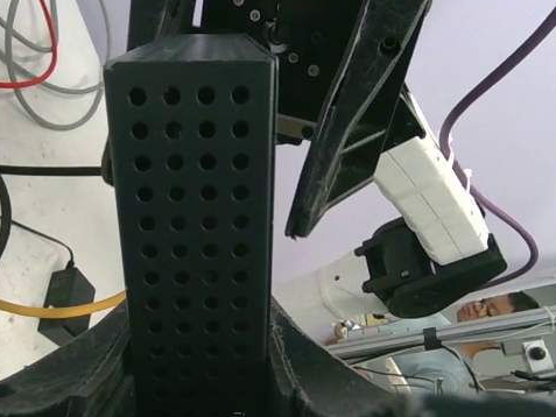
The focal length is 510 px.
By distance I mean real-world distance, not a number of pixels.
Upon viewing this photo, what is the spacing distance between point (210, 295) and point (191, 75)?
36mm

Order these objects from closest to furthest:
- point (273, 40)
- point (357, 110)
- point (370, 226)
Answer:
point (357, 110)
point (273, 40)
point (370, 226)

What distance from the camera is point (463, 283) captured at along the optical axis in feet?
1.624

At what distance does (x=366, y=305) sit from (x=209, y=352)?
47.9cm

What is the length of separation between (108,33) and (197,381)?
804 mm

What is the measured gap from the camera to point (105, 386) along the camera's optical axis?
71 mm

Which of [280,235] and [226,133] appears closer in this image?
[226,133]

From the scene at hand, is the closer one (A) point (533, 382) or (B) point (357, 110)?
(B) point (357, 110)

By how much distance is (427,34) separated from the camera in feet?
2.704

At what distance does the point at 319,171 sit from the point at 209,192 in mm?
119

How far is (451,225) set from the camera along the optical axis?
45.8 centimetres

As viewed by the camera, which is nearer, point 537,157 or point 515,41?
point 515,41

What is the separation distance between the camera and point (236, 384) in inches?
2.94

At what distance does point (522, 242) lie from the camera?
0.987 meters

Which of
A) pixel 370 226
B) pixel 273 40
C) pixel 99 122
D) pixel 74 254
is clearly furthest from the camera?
pixel 370 226

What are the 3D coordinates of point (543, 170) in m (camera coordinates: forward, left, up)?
(0.934, -0.460, 0.064)

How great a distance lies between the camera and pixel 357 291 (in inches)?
21.66

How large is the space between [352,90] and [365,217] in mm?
721

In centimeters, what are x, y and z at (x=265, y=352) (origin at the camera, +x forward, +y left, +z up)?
(9.0, 0.2, -2.6)

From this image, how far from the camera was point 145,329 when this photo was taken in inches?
3.38

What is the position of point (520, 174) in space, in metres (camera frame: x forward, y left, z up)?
(0.937, -0.422, 0.059)

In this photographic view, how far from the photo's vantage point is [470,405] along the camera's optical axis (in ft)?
0.112

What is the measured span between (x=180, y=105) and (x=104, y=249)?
2.044 ft
